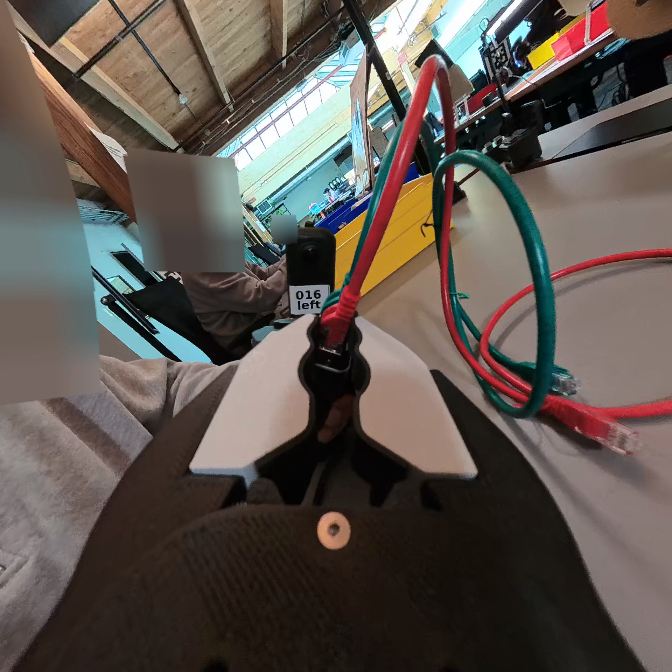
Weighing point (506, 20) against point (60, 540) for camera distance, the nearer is point (60, 540).
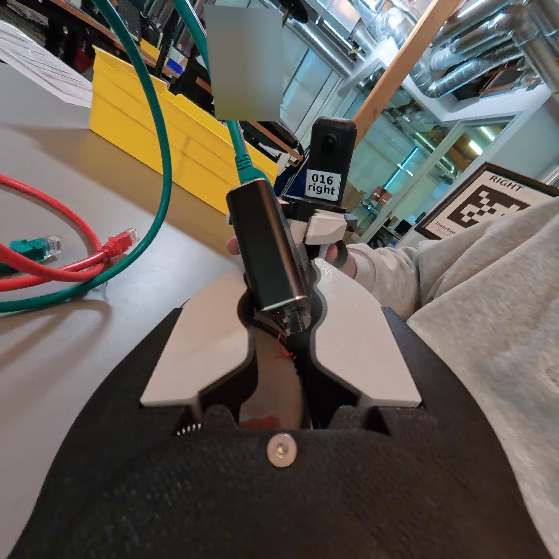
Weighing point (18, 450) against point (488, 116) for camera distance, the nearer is point (18, 450).
